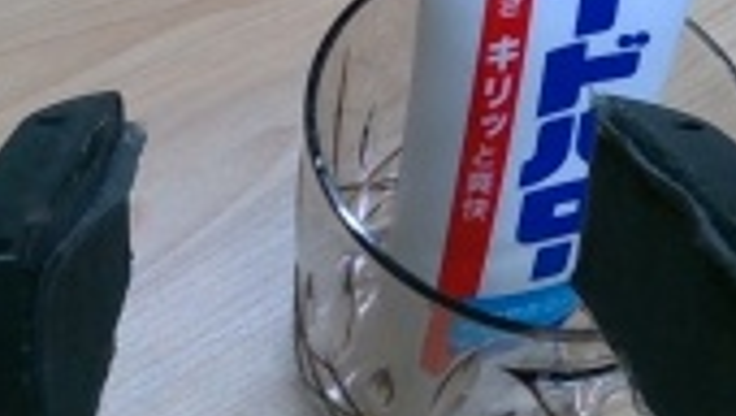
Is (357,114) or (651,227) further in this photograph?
(357,114)

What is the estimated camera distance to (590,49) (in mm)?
154

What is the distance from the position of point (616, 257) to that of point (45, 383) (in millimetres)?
57

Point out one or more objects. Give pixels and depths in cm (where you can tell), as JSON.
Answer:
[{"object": "glass", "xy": [500, 353]}, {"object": "toothpaste tube", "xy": [586, 2], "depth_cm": 15.0}]

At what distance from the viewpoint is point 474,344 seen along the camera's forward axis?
0.147 metres

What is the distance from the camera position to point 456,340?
149 millimetres

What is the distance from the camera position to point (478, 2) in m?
0.143

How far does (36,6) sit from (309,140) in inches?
6.78

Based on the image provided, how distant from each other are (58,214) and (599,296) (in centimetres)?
5.6

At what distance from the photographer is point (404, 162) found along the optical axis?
17.3cm

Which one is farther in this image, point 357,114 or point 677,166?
point 357,114

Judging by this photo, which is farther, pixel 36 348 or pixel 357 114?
pixel 357 114

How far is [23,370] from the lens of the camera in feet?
0.235

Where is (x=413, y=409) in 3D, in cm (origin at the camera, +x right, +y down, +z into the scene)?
(0.8, 3.8, 18.5)

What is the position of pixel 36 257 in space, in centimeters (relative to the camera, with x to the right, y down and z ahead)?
(-2.5, 0.4, 7.1)

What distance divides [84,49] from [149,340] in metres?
0.096

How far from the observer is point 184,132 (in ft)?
0.878

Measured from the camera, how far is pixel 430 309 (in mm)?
143
